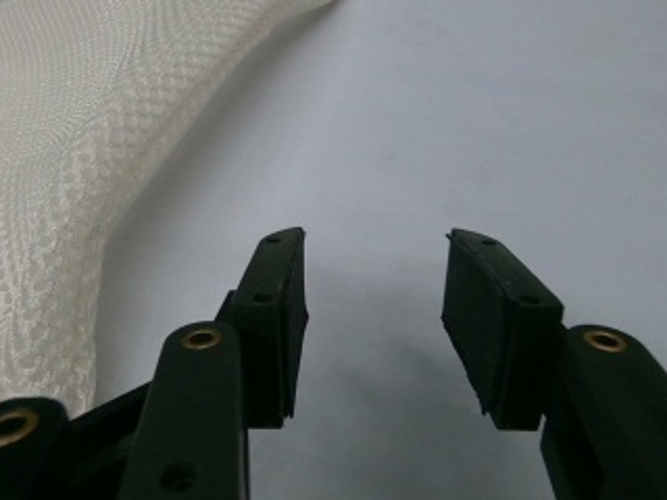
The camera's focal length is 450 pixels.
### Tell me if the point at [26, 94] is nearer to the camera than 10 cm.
no

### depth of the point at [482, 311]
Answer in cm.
8 cm

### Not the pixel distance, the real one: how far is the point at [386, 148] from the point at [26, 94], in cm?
16 cm

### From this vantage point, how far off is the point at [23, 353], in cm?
11 cm

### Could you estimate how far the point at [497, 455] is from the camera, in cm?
11 cm

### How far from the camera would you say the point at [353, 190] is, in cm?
16 cm

